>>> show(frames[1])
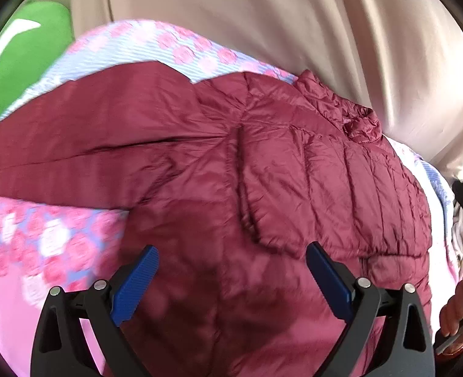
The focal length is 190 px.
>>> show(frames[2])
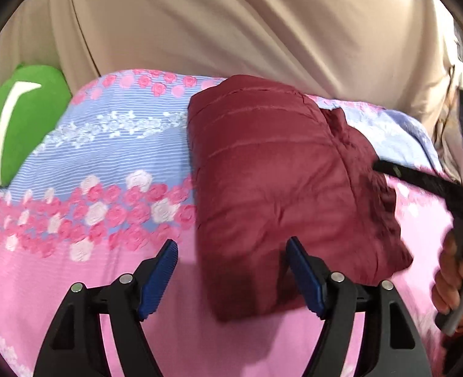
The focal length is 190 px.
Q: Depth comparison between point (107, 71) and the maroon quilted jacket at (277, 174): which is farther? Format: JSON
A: {"estimate": "point (107, 71)"}
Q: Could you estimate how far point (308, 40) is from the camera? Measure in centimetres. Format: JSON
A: {"estimate_cm": 31.1}
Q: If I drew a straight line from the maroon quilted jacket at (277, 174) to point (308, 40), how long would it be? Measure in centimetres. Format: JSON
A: {"estimate_cm": 38.9}
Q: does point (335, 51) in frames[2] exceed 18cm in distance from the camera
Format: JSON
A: {"estimate": true}
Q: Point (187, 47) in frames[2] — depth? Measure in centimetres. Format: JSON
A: {"estimate_cm": 32.5}
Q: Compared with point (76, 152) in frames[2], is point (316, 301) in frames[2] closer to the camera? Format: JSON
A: {"estimate": true}
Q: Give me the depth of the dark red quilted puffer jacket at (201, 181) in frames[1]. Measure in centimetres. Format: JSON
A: {"estimate_cm": 15.7}
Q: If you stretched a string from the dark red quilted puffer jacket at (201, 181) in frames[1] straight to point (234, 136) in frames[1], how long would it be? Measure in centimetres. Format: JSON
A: {"estimate_cm": 6.6}
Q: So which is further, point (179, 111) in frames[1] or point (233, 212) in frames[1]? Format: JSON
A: {"estimate": "point (179, 111) in frames[1]"}
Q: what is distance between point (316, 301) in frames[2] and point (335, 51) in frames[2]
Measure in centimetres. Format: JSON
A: {"estimate_cm": 52.9}
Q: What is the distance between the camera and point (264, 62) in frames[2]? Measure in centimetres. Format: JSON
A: {"estimate_cm": 37.4}
